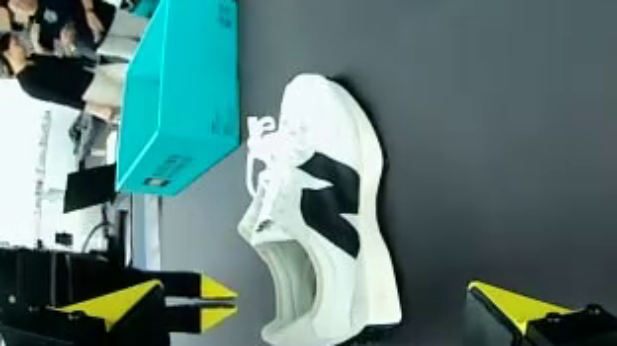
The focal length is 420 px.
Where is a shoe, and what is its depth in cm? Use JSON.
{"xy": [311, 224], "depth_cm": 35.6}
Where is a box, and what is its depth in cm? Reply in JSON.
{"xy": [178, 131], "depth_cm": 61.8}
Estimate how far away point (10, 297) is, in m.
0.196
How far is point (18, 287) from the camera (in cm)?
20.3
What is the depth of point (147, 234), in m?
1.118
